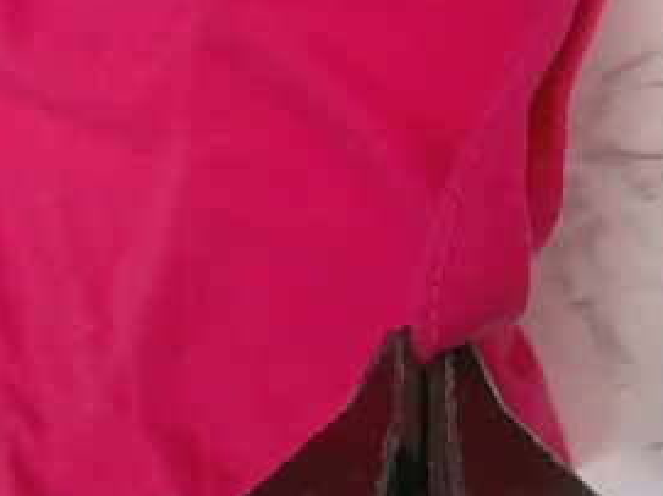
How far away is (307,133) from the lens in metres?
0.215

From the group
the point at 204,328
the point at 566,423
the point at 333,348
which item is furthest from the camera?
the point at 204,328

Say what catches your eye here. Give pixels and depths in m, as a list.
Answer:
- t-shirt (182,59): 0.236 m

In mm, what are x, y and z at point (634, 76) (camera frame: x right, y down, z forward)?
(55, -31, 168)

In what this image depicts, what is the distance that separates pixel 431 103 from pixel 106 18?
10.5cm

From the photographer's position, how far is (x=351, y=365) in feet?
0.716

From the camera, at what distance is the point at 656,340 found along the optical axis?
174 mm

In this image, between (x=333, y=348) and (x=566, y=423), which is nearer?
(x=566, y=423)

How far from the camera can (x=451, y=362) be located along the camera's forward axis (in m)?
0.124

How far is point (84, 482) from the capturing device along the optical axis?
0.959ft

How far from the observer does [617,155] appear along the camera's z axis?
0.566 feet

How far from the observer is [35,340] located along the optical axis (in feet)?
1.000

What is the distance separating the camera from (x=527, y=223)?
0.536 ft

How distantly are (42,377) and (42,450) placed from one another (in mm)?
23

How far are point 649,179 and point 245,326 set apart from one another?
0.108m

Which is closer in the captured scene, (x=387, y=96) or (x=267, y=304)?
(x=387, y=96)

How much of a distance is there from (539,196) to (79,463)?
0.585ft

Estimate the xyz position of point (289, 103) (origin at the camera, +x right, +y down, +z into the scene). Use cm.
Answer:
(-0.9, -3.2, 21.6)
